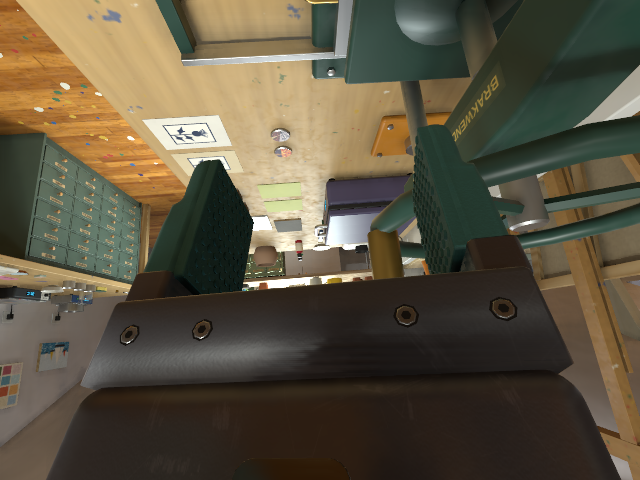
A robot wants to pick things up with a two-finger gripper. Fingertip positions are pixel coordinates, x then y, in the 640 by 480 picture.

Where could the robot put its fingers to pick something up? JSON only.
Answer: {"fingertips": [[269, 150], [296, 149]]}

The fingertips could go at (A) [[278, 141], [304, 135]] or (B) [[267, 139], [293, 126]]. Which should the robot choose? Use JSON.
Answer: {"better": "B", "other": "slips"}

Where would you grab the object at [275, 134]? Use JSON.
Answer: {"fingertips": [[266, 133], [294, 132]]}

